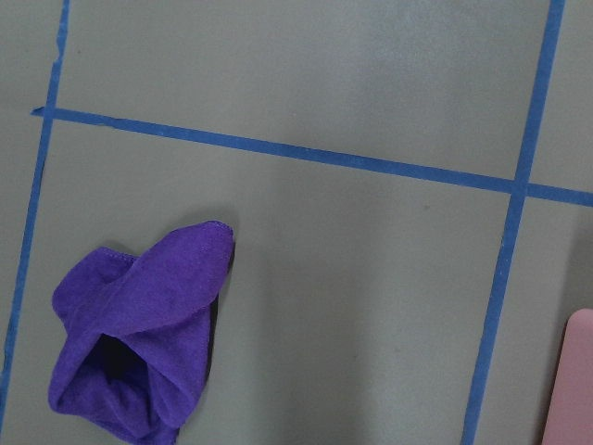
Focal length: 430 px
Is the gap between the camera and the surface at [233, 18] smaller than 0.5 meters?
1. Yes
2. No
1.
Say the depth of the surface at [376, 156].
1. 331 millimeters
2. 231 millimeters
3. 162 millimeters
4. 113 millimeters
1.
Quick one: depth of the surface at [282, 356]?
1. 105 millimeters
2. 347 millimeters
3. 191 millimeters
2.
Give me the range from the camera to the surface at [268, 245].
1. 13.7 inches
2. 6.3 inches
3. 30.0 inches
1.
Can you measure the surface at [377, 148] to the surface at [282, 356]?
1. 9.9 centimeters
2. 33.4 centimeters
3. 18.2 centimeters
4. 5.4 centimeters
3.
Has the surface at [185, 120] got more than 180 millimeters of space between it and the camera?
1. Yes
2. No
1.
